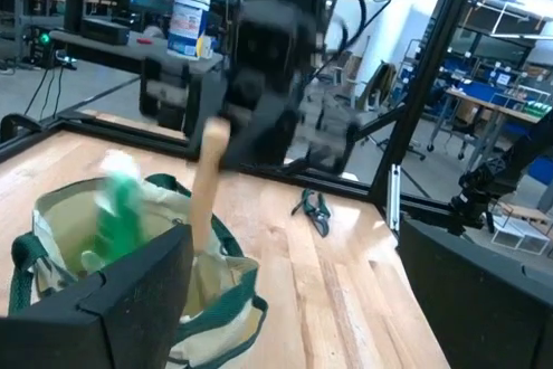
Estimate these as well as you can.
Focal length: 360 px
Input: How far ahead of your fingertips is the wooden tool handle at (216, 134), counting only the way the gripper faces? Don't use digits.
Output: five inches
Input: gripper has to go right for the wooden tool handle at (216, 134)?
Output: no
